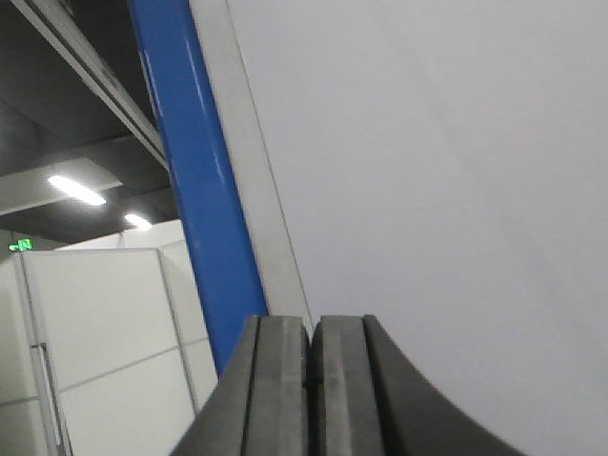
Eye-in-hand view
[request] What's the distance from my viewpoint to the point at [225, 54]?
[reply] That's 0.422m.
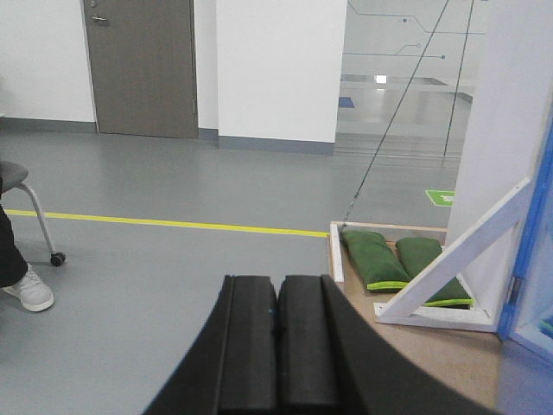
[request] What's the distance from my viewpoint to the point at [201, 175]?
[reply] That's 2.946m.
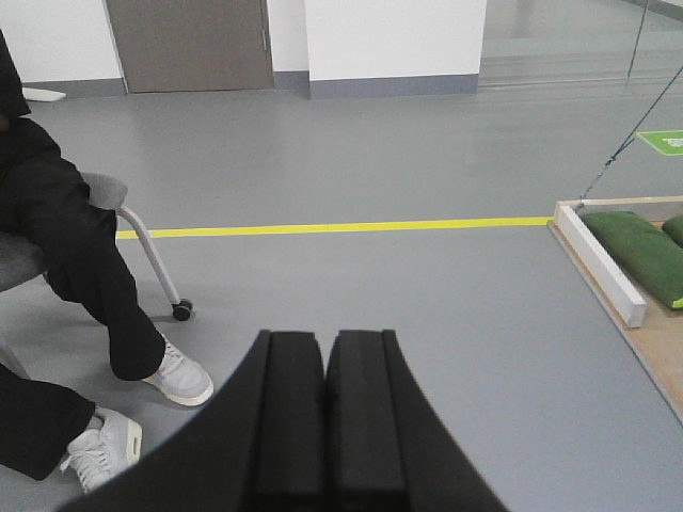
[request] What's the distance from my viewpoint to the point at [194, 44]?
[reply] That's 3.152m.
